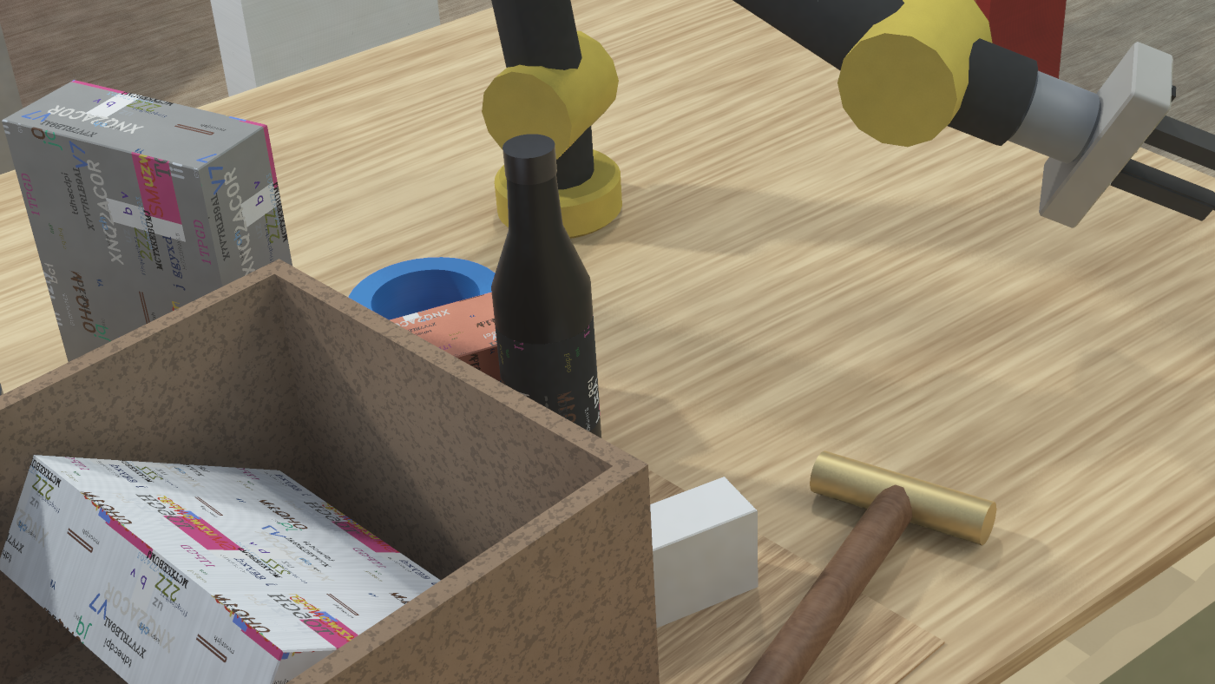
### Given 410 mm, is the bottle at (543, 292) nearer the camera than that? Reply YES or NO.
NO

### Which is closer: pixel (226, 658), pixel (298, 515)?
Pixel (226, 658)

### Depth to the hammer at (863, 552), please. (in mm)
Around 993 mm

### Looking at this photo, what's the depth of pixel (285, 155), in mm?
Around 1504 mm

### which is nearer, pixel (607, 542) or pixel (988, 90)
Pixel (607, 542)

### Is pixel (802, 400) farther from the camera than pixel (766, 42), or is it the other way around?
Pixel (766, 42)

